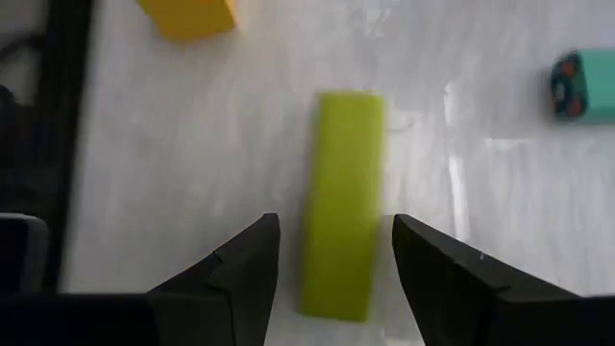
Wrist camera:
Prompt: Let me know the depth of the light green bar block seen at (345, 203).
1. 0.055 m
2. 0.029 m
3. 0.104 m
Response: 3

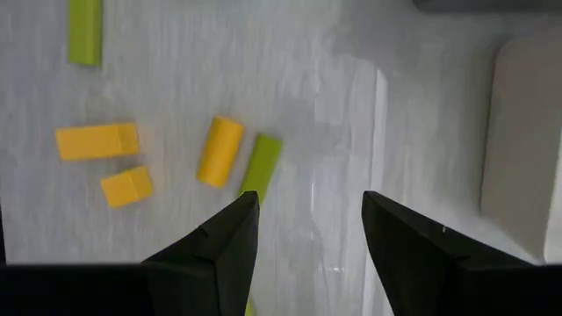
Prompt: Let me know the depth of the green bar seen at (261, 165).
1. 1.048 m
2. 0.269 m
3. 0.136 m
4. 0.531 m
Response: 2

